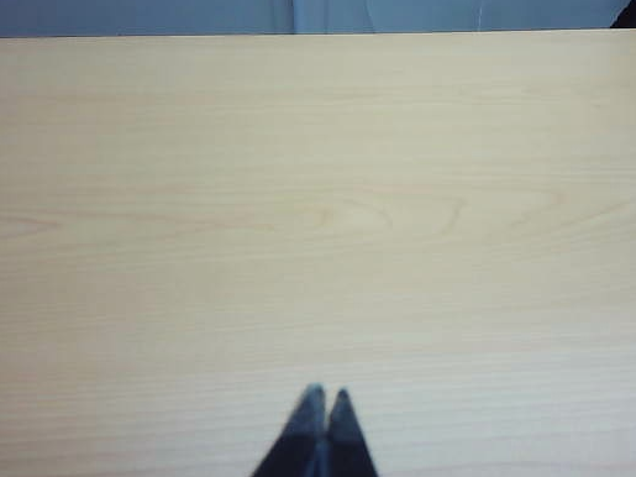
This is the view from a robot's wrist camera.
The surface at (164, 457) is 0 inches above the work surface.
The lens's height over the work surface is 9 inches.
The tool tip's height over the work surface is 6 inches.
